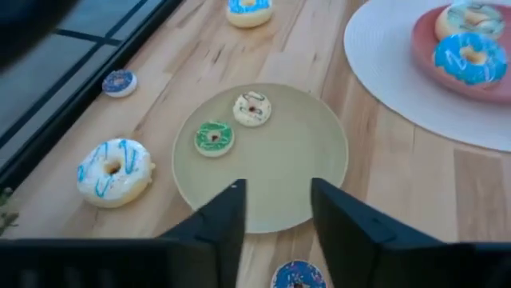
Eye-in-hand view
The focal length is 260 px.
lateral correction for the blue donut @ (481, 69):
right
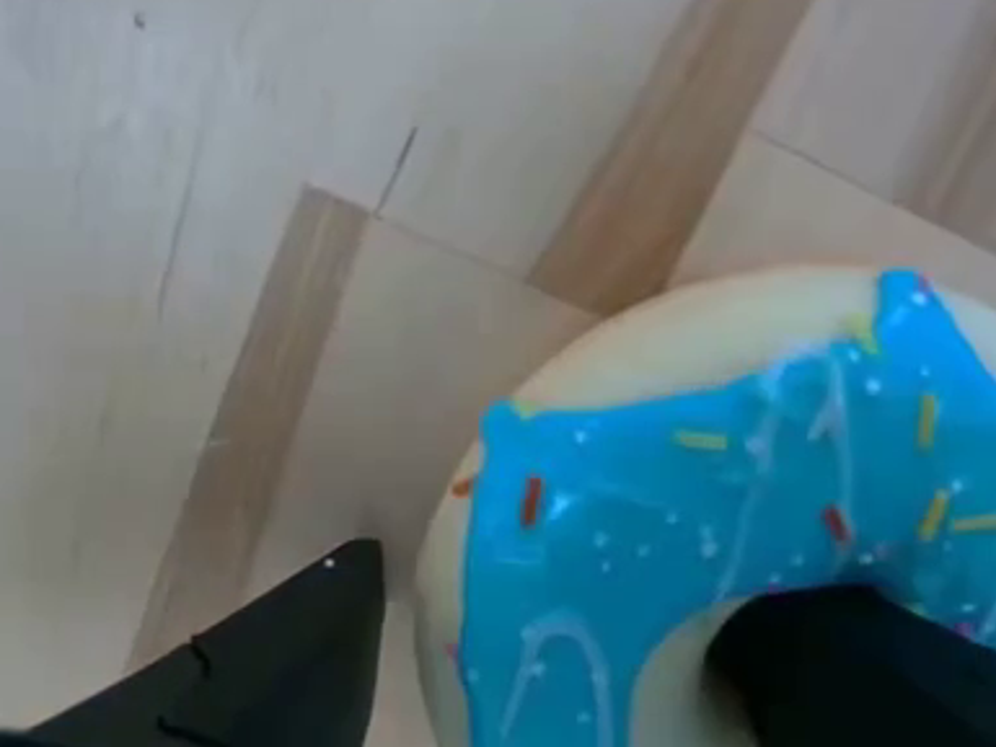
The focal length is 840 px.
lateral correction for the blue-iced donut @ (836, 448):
right
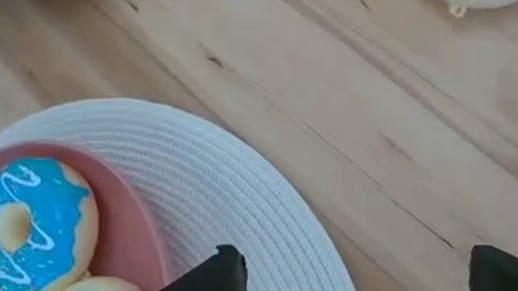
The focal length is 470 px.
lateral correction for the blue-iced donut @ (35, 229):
left
